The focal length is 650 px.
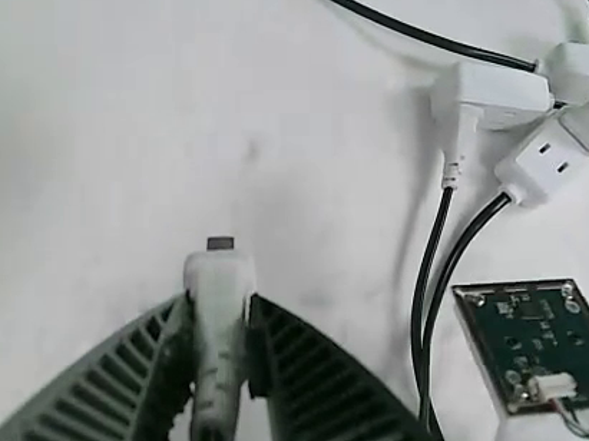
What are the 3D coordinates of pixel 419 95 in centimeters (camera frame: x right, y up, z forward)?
(6.0, 6.1, 31.5)

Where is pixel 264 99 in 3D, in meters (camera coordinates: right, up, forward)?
(-0.014, 0.057, 0.302)

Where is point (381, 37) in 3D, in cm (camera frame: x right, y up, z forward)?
(4.3, 9.1, 32.2)

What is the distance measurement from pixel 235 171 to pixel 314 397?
7.85 inches

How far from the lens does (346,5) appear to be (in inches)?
12.70

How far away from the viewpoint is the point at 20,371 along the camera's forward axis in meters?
0.25

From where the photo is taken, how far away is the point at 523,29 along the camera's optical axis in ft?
1.10

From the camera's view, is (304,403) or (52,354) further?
(52,354)

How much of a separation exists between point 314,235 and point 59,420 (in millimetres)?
204

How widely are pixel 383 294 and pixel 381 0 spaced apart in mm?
150

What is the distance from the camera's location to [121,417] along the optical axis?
3.64 inches

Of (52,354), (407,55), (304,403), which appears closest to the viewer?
(304,403)

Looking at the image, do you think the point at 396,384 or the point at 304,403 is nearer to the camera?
the point at 304,403

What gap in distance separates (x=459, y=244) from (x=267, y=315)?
0.625ft

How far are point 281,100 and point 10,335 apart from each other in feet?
0.51

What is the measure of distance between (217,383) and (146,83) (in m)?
0.21

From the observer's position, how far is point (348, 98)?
30.9 centimetres

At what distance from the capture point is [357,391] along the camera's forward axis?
0.10 meters

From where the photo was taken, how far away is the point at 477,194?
0.30m

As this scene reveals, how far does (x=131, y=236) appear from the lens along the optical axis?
0.27 meters

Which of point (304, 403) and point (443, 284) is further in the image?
point (443, 284)

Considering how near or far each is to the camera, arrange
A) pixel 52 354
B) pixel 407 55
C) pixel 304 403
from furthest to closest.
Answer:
pixel 407 55
pixel 52 354
pixel 304 403

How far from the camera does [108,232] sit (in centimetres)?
27.3
